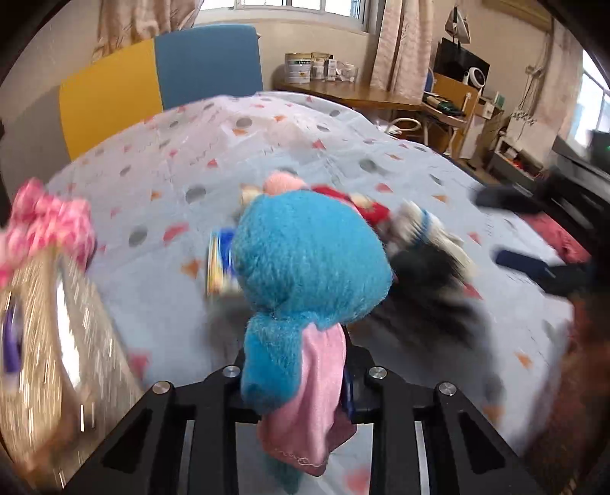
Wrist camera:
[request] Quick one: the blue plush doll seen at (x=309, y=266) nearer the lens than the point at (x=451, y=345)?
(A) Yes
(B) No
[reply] A
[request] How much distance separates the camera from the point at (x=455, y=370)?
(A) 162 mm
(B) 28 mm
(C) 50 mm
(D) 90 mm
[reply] A
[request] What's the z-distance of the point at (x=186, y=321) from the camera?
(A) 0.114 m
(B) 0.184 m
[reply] B
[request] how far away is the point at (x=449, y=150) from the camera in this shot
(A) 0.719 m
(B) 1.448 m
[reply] B
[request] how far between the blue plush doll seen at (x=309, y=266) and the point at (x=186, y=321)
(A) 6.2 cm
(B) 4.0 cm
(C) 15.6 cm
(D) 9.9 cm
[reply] C
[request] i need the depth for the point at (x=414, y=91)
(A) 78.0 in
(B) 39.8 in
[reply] B
